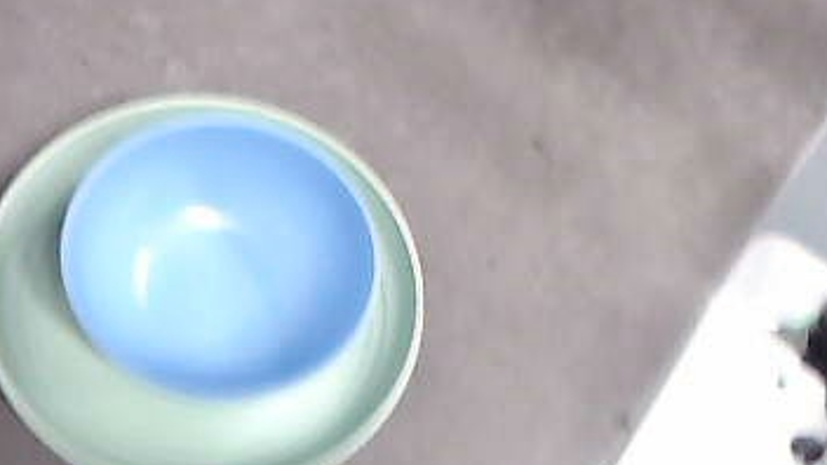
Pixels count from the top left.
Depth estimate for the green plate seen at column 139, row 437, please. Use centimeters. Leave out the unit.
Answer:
47.4
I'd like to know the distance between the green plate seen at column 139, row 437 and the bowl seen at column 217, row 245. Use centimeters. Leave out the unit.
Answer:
10.2
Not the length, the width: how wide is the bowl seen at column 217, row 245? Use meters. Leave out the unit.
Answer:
0.137
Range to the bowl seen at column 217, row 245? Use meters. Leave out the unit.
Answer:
0.517
